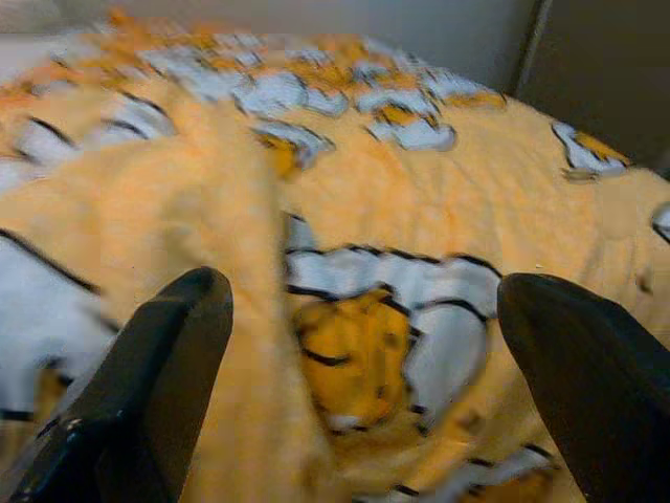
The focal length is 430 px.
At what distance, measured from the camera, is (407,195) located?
1.361ft

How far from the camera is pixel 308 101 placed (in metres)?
0.651

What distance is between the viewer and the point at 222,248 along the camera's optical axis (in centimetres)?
29.7

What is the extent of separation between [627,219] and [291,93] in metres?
0.486

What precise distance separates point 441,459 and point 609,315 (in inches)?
13.28

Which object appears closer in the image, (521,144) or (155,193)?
(155,193)

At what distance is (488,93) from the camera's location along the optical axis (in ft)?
2.477

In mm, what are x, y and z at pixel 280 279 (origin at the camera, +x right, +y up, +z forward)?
(-36, -21, 294)

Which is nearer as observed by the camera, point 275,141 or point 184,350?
point 184,350

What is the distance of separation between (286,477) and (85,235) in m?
0.217

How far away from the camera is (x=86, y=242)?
301mm

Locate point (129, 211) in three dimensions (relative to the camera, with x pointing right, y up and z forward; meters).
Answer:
(-0.143, 0.027, 0.302)

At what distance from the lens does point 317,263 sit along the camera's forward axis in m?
0.321

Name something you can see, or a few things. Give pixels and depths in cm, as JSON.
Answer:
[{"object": "blanket", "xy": [365, 210], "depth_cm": 39.1}]

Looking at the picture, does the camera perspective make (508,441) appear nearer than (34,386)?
No

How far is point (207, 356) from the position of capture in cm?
8.8

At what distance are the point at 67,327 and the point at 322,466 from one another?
0.196 m

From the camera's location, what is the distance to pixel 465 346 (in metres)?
0.350
